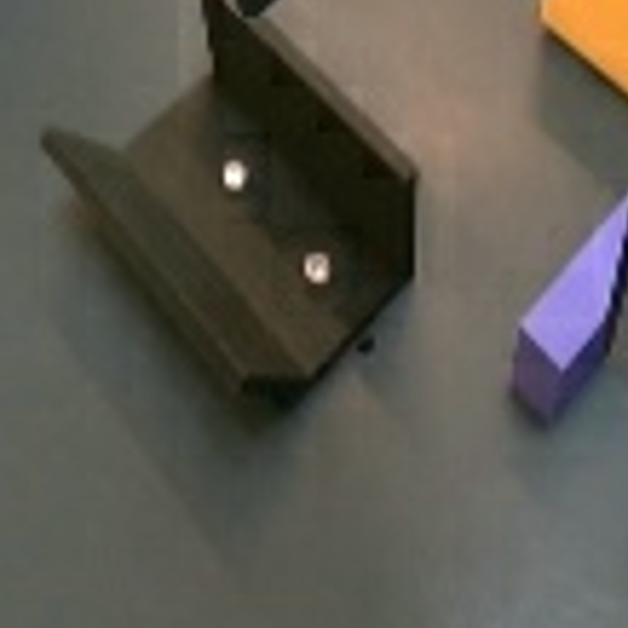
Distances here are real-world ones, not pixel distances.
est. distance the point at <388, 95> to the point at <89, 538>: 0.191 m
the point at <187, 584> range from camera: 0.312 m
the point at <187, 584> distance from the point at <54, 446>: 0.067 m
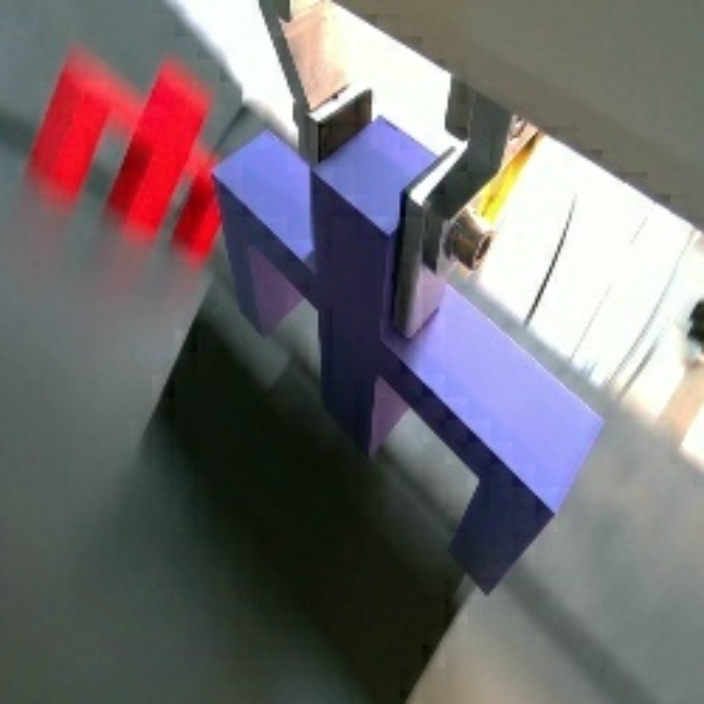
est. distance the point at <294, 601> to the point at <339, 449>: 0.042 m
the point at <674, 443> range from camera: 0.395 m
the point at <206, 181> distance from the point at <387, 682>: 0.358 m
